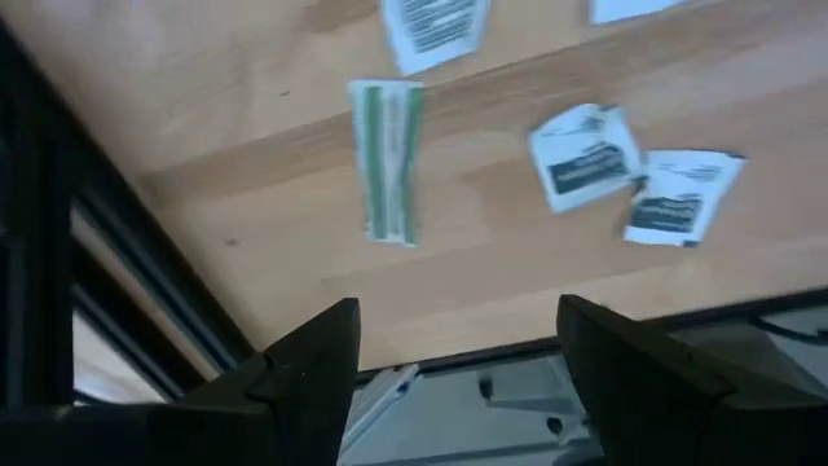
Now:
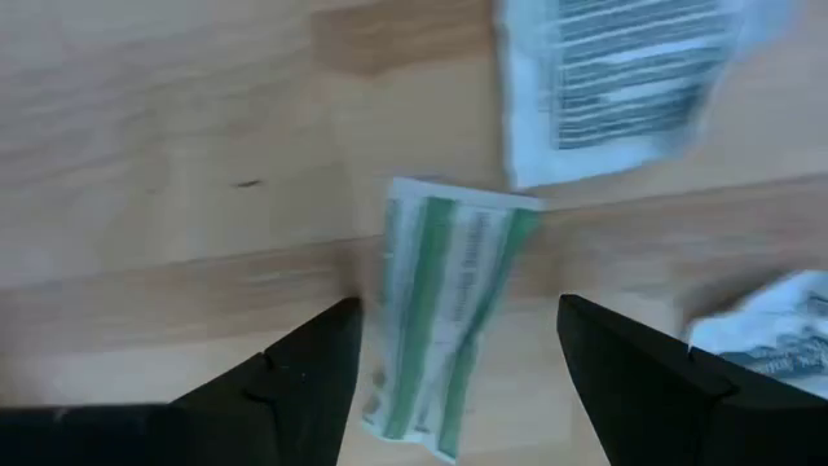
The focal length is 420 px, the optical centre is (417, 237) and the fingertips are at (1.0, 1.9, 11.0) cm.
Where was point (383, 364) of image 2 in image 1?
[367, 187]
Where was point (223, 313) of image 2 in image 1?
[287, 164]
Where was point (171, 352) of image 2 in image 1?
[265, 191]
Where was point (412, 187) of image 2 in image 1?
[358, 83]
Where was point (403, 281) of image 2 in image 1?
[364, 134]
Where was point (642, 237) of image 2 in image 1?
[483, 96]
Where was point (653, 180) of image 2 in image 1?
[476, 63]
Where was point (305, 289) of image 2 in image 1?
[322, 146]
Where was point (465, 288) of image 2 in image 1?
[395, 134]
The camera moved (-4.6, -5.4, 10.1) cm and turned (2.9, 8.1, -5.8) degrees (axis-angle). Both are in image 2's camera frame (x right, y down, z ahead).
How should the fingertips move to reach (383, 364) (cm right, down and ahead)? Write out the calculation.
In image 1: (367, 187)
Lens distortion: small
Without the rotation = (367, 187) rotated by (-2.9, -8.1, 5.8) degrees = (310, 199)
Shift in y = 199 - 364 = -165 px
Pixels from centre = 199 - 237 = -38 px
Depth = (focal length * move down - pixels from centre * move ahead) / shift = (420 * (-5.4) - (-38) * 10.1) / (-165) = (-2268 - (-383.8)) / (-165) = -1884.2 / (-165) = 11.4 cm
Right of the camera = (x - centre x) * depth / focal length = (383 - 417) * 11.4 / 420 = -0.9 cm
Down from the camera = (y - centre y) * depth / focal length = (364 - 237) * 11.4 / 420 = 3.4 cm
From the fingertips = (right, down, depth) - fingertips = (-0.9, 3.4, 11.4) - (1.0, 1.9, 11.0) = (-1.9, 1.5, 0.4) cm
Between the fingers? maybe
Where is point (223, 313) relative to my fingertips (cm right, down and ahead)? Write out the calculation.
In image 1: (287, 164)
Lens distortion: small
Without the rotation = (287, 164) rotated by (-2.9, -8.1, 5.8) degrees = (228, 166)
Shift in y = 166 - 313 = -147 px
Pixels from centre = 166 - 237 = -71 px
Depth = (focal length * move down - pixels from centre * move ahead) / shift = (420 * (-5.4) - (-71) * 10.1) / (-147) = (-2268 - (-717.1)) / (-147) = -1550.9 / (-147) = 10.6 cm
Right of the camera = (x - centre x) * depth / focal length = (223 - 417) * 10.6 / 420 = -4.9 cm
Down from the camera = (y - centre y) * depth / focal length = (313 - 237) * 10.6 / 420 = 1.9 cm
From the fingertips = (right, down, depth) - fingertips = (-4.9, 1.9, 10.6) - (1.0, 1.9, 11.0) = (-5.9, 0.0, -0.4) cm
Between the fingers? no
